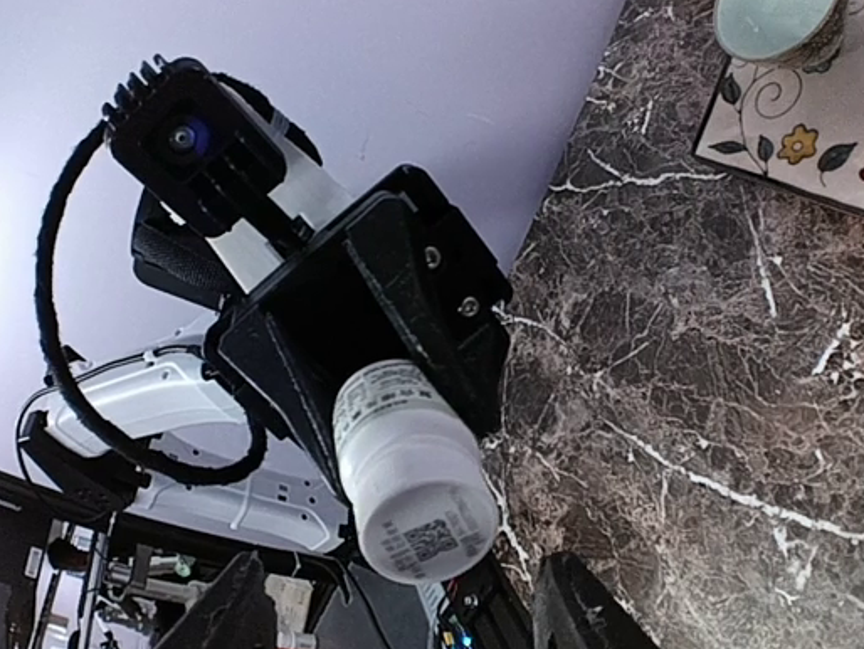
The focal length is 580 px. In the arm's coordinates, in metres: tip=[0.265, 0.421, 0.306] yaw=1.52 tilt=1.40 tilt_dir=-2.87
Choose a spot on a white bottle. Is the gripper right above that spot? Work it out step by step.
White bottle: pixel (409, 456)
Where the gripper would land: (404, 581)
Gap right in the image ≈ 0.011 m
Gap up in the image ≈ 0.020 m
Image right, in the arm's axes = (cos(yaw), sin(yaw)) = (cos(1.52), sin(1.52)) = (0.051, 0.999)
Image up, in the arm's axes = (-sin(yaw), cos(yaw)) = (-0.999, 0.051)
Move = gap right × image right + gap up × image up = 0.011 × (0.051, 0.999) + 0.020 × (-0.999, 0.051) = (-0.019, 0.012) m
Goal = tip + move = (0.265, 0.421) + (-0.019, 0.012) = (0.246, 0.433) m
Length of the move = √((-0.019)² + 0.012²) = 0.022 m
Lined up (within 0.02 m)? 0.022 ≥ 0.02, so no
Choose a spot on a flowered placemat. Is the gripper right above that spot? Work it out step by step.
Flowered placemat: pixel (834, 131)
Where the gripper would land: (404, 581)
Gap right in the image ≈ 0.104 m
Gap up in the image ≈ 0.267 m
Image right, in the arm's axes = (cos(yaw), sin(yaw)) = (cos(1.52), sin(1.52)) = (0.051, 0.999)
Image up, in the arm's axes = (-sin(yaw), cos(yaw)) = (-0.999, 0.051)
Move = gap right × image right + gap up × image up = 0.104 × (0.051, 0.999) + 0.267 × (-0.999, 0.051) = (-0.261, 0.118) m
Goal = tip + move = (0.265, 0.421) + (-0.261, 0.118) = (0.004, 0.539) m
Length of the move = √((-0.261)² + 0.118²) = 0.286 m
Lined up (within 0.02 m)? 0.286 ≥ 0.02, so no
